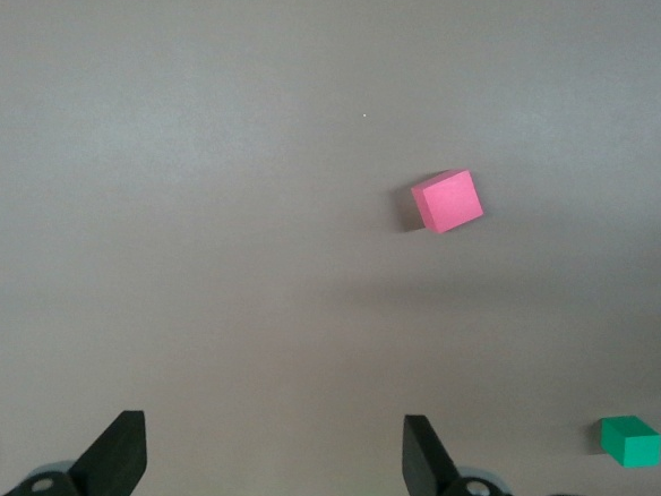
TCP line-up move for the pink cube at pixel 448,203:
right 188 mm, up 115 mm
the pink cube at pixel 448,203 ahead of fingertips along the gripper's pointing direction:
381 mm
